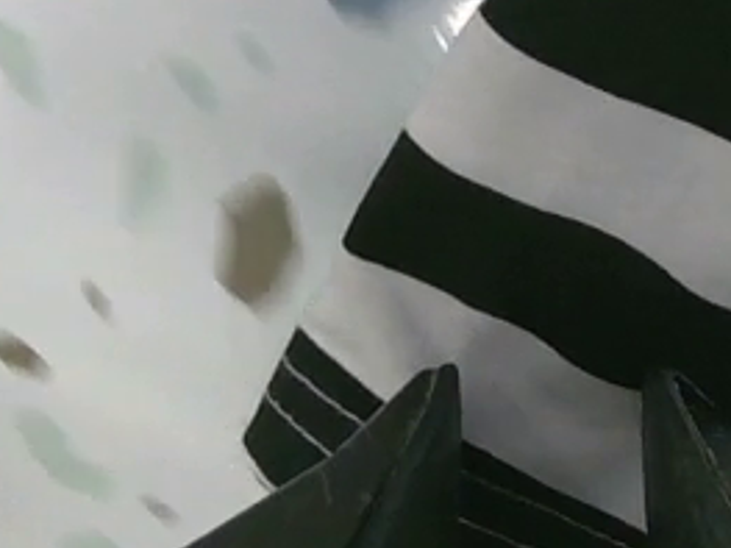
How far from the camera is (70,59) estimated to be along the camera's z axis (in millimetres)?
170

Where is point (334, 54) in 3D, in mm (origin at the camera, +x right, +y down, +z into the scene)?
(-4, -30, 152)

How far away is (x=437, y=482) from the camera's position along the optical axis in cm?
12.6

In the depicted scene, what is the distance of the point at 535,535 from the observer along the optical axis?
0.162 m

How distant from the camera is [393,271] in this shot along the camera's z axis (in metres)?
0.158

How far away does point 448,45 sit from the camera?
0.144 metres

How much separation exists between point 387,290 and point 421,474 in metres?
0.050

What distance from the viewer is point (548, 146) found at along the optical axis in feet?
0.463

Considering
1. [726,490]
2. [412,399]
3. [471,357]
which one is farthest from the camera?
[471,357]

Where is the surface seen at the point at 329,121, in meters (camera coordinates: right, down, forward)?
(-0.005, -0.021, 0.155)

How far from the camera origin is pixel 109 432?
0.633ft

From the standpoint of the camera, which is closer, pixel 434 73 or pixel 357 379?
pixel 434 73

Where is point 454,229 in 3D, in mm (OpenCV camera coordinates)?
(12, -6, 151)

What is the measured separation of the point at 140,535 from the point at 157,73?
8.2 cm

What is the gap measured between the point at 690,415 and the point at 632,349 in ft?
0.091

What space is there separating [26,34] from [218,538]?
0.346 feet

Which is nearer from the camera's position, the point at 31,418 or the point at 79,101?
the point at 79,101

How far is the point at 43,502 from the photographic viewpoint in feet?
0.674

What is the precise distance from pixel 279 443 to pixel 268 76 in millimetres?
58

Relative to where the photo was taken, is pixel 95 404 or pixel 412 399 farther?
pixel 95 404

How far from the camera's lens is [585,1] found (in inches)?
5.24

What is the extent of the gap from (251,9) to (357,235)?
0.034 metres

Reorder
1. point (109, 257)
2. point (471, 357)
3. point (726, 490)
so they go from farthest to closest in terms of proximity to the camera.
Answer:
point (109, 257) > point (471, 357) > point (726, 490)
